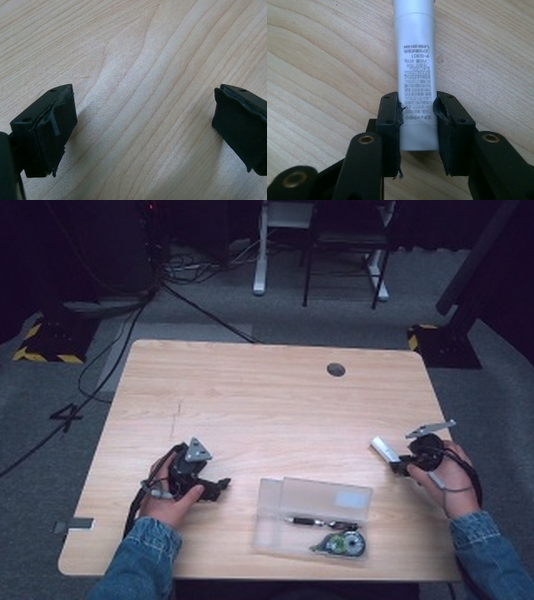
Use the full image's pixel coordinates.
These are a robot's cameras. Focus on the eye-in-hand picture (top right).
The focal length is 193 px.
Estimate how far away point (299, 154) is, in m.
0.109
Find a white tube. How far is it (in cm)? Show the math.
Location: (415, 63)
Edge pixels: (398, 69), (434, 68)
Apparent span = √((434 − 398)² + (69 − 68)²) = 36 px
True span ≈ 1.5 cm
Distance from the camera = focal length × true span ÷ apparent span = 193 × 1.5 ÷ 36 = 8.0 cm
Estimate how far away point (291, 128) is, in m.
0.112
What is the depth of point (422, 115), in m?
0.082
